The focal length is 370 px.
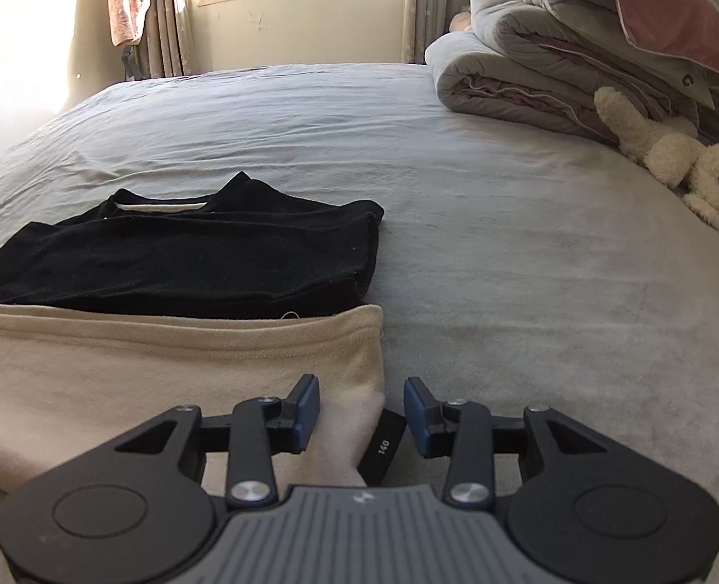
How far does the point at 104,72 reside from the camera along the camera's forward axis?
5.657ft

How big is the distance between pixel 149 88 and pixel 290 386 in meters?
1.516

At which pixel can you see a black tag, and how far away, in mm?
(380, 445), 129 mm

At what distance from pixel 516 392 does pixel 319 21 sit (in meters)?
2.508

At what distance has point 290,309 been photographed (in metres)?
0.205

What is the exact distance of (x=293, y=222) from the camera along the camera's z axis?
0.292m

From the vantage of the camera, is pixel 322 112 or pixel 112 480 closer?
pixel 112 480

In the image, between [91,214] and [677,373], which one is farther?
[91,214]

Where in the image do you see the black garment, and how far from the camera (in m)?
[197,257], 0.250 m

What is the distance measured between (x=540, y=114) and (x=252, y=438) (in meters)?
0.721

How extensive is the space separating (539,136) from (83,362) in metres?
0.648

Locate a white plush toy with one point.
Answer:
[683, 166]

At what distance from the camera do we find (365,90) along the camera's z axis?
2.509 ft

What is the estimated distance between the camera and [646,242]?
0.981 ft

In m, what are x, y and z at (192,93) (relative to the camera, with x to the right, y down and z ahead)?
(-0.482, -0.571, 0.889)

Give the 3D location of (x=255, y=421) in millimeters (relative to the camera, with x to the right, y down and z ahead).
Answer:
(-25, 30, 83)

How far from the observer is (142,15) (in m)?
1.560

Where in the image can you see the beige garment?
(131, 362)

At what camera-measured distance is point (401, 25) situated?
1903 millimetres

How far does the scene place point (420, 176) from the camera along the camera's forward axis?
15.05 inches

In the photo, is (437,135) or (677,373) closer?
(677,373)
